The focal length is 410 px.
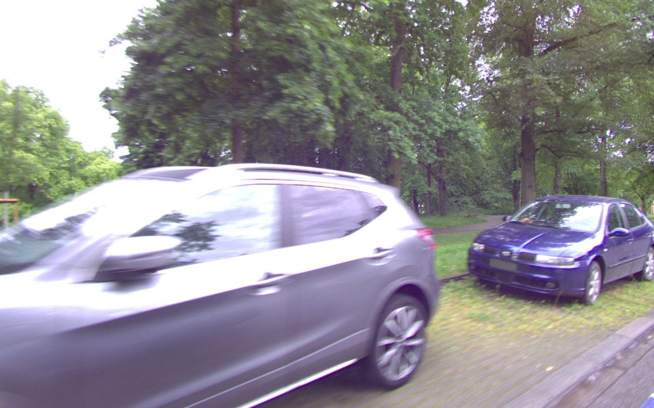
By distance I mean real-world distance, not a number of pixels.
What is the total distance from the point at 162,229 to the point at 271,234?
1978 mm

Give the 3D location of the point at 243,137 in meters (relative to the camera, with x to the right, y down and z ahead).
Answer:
(-2.10, -1.63, 10.36)

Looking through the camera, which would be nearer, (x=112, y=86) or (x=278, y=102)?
(x=278, y=102)

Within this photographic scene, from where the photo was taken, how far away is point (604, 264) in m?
5.68

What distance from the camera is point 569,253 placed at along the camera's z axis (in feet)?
17.4

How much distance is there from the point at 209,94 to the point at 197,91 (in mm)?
906

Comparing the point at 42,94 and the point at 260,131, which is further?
the point at 42,94

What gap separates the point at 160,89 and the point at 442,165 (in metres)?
27.9

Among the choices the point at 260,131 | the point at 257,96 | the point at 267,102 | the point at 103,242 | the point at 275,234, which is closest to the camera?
the point at 103,242

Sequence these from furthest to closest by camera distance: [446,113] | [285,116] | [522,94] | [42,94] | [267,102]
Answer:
[42,94], [522,94], [446,113], [267,102], [285,116]

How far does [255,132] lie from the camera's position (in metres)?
11.4

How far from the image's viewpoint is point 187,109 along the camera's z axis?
30.1 feet

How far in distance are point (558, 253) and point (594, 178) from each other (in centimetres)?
4675

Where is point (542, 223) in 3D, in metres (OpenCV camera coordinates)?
(3.37, 0.30, 6.35)

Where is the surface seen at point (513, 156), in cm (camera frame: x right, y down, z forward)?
(1650, -403, 3601)

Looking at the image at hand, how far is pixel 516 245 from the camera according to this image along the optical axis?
18.7ft

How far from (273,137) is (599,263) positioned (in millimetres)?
8730

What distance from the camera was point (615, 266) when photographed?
578cm

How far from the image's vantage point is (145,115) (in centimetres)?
784

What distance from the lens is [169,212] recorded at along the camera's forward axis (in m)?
2.05

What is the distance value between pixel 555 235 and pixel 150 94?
23.5 feet

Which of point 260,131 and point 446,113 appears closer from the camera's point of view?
point 260,131

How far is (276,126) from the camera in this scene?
10595 mm
